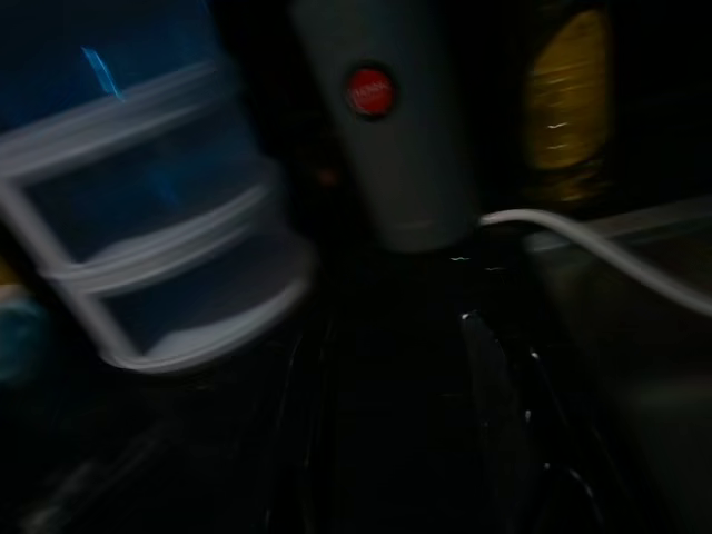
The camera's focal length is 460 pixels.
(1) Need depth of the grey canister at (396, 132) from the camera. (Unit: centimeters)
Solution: approximately 37.1 cm
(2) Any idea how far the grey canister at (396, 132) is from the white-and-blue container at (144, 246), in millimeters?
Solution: approximately 219 mm
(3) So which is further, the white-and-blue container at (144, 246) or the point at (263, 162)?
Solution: the point at (263, 162)
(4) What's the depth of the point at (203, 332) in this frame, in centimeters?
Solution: approximately 38.8 cm
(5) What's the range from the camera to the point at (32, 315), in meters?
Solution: approximately 0.431 m
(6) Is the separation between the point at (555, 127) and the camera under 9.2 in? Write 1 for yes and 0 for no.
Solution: 0
